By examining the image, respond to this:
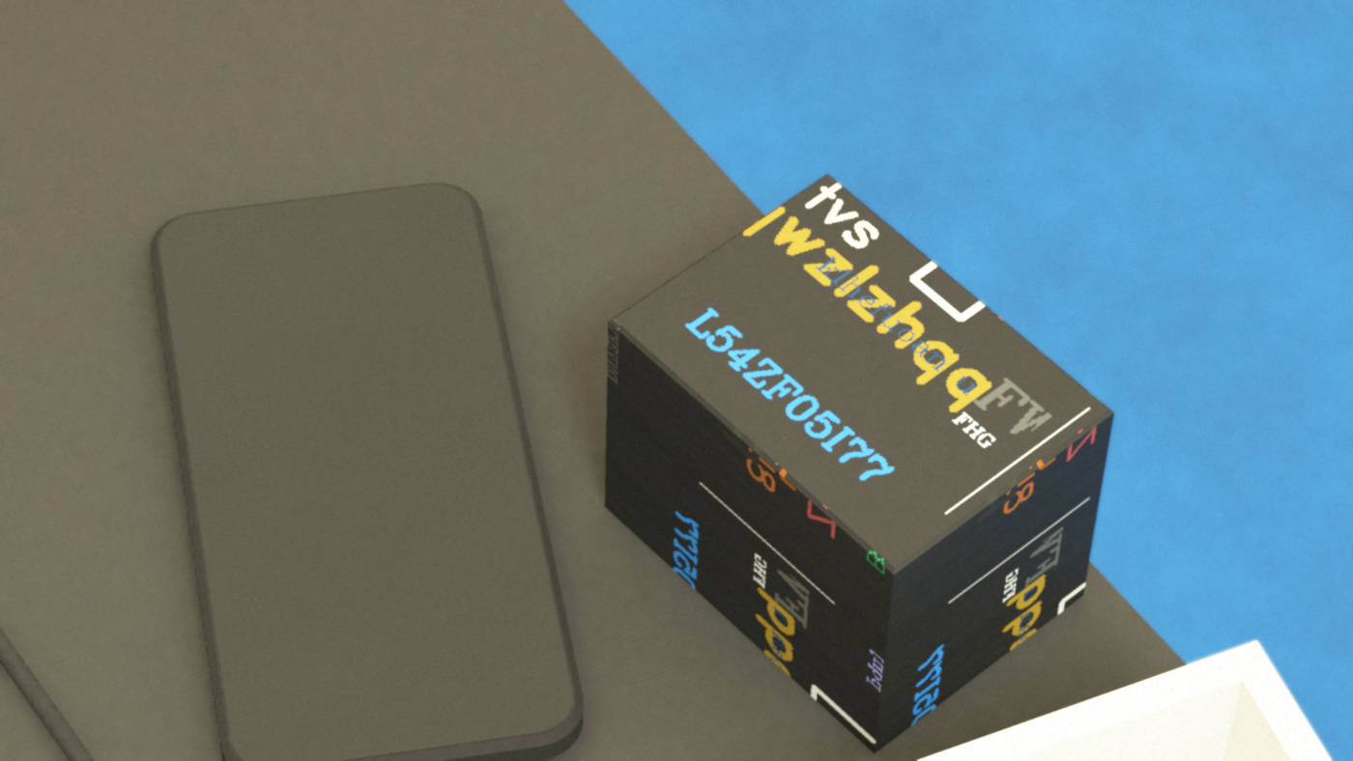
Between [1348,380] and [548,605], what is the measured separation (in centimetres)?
108.0

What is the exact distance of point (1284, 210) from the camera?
191.5cm

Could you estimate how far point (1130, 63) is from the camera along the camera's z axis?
6.458 feet

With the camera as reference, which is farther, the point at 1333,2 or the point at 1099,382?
the point at 1333,2

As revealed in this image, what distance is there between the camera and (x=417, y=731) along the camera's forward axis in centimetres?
80.4

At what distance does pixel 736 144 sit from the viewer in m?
1.931

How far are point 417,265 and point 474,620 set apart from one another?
9.0 cm

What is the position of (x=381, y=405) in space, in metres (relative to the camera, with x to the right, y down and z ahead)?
(-0.059, 0.005, 0.852)

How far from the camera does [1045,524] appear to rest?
801 mm

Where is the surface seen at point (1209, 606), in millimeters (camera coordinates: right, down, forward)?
(222, 95, 1777)

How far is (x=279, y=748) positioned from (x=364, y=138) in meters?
0.162

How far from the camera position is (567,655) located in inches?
32.12

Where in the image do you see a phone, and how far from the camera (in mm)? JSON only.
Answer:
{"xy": [361, 484], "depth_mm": 840}

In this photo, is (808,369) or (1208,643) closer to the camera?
(808,369)

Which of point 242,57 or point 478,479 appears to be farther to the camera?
point 242,57

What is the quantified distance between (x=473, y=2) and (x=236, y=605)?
17.4cm

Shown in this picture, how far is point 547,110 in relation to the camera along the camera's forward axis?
2.998 feet

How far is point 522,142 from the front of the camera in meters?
0.908
